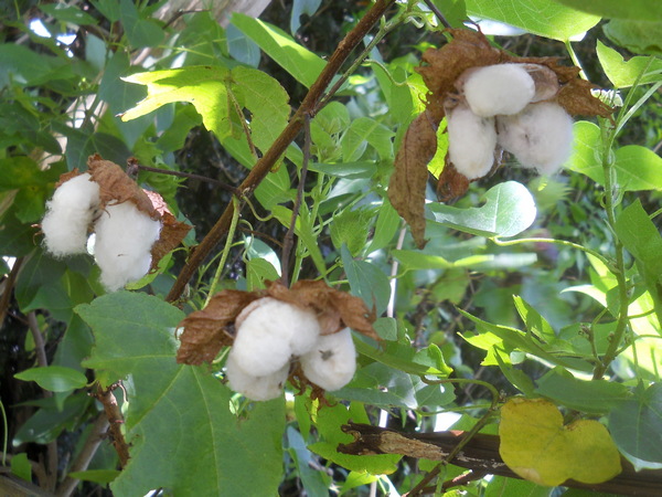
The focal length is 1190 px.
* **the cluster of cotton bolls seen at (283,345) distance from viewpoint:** 15.3 inches
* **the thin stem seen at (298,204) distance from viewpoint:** 16.2 inches
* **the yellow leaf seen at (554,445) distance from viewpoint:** 17.6 inches
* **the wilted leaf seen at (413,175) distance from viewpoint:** 16.9 inches
